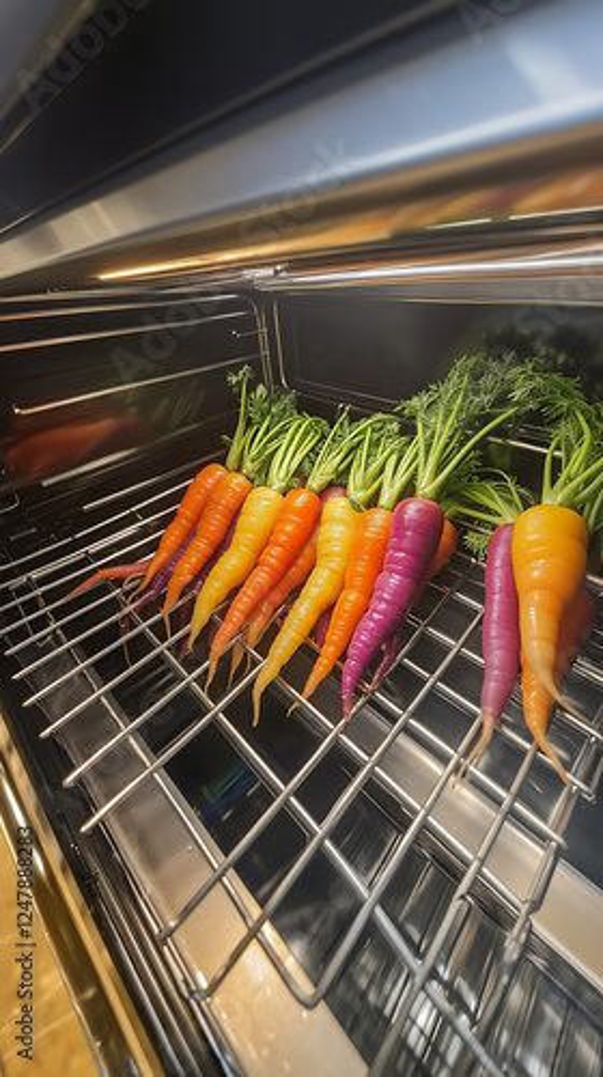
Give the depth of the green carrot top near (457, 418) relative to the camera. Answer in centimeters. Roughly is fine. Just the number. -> 39
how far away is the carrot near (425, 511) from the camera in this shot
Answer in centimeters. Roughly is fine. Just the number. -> 36
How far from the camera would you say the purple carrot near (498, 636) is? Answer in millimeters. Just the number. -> 326
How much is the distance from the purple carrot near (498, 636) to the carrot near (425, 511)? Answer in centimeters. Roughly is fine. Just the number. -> 9
